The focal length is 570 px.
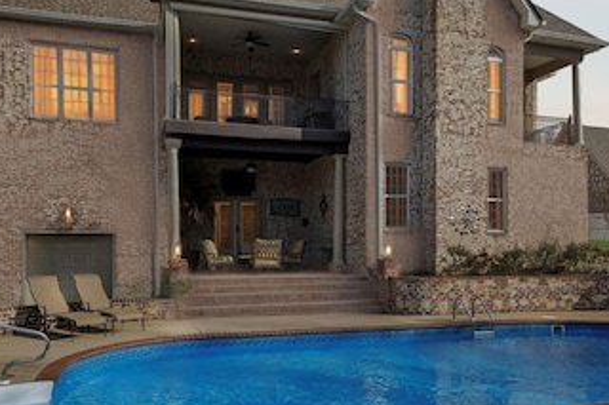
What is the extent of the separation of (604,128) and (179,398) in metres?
36.5

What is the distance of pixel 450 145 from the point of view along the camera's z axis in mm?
17851

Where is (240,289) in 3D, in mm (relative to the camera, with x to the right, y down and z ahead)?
(-1761, 2402, 15332)

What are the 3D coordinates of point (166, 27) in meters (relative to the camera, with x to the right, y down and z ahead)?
(-3.97, -4.94, 16.58)

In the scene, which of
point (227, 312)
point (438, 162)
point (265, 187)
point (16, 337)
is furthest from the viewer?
point (265, 187)

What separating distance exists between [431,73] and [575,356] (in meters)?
9.62

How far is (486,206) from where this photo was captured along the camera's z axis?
18.4 metres

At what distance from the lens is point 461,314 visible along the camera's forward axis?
15301 millimetres

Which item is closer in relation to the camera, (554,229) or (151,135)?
(151,135)

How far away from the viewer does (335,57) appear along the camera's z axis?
19.7 metres

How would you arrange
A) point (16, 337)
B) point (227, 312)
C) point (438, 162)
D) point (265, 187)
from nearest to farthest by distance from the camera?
point (16, 337)
point (227, 312)
point (438, 162)
point (265, 187)

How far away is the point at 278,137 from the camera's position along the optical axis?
17520mm

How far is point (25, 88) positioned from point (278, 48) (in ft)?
27.9

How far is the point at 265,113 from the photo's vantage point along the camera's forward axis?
20462mm

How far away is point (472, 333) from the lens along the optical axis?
13506 mm

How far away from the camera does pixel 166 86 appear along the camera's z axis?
16.8 metres

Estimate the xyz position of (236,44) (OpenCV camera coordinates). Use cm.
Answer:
(-235, -530, 1984)

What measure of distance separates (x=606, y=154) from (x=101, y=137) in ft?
98.0

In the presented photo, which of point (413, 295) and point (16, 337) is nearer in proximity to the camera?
point (16, 337)

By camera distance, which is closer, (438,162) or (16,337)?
(16,337)

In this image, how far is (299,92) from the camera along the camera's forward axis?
21628 mm

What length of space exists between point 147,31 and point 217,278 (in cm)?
753

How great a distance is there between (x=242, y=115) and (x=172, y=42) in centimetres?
400
